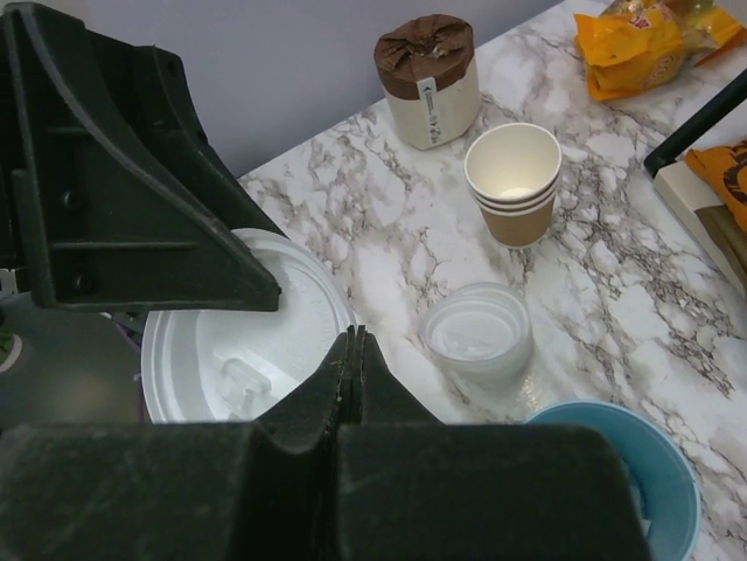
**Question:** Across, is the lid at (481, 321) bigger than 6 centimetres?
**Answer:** yes

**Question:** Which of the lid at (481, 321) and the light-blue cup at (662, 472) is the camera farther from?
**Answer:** the lid

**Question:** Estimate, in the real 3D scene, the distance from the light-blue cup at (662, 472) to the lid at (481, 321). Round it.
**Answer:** roughly 19 centimetres

